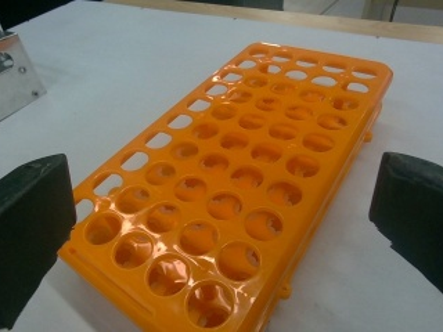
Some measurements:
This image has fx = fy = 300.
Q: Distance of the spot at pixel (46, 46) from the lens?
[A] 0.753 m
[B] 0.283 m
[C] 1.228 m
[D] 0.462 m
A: D
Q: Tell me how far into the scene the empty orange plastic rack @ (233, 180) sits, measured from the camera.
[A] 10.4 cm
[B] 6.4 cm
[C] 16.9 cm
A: C
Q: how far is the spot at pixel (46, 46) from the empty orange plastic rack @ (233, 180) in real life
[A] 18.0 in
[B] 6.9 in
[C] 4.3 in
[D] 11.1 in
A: A
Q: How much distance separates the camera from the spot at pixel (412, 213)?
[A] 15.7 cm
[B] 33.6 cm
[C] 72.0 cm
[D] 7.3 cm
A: D
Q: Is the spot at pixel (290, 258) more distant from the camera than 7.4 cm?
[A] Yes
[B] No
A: A
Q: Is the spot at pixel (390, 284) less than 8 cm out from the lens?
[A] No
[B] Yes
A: A
